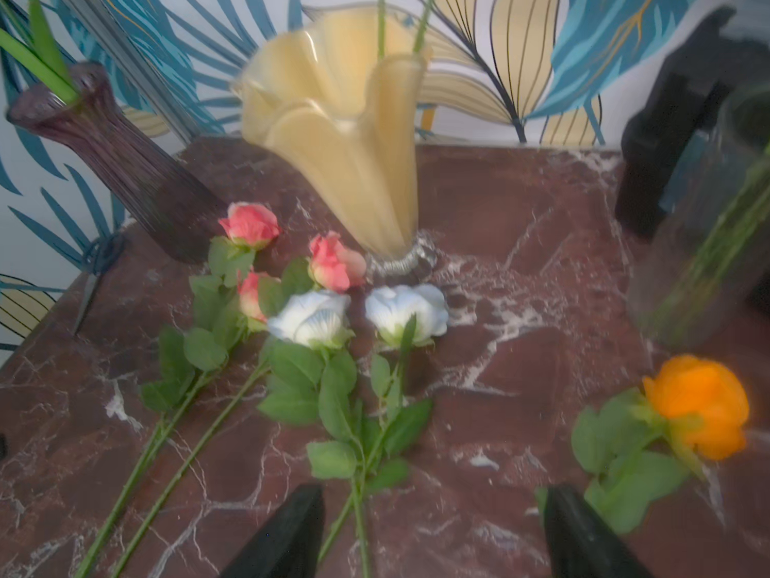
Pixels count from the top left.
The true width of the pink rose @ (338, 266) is 7.2 cm.
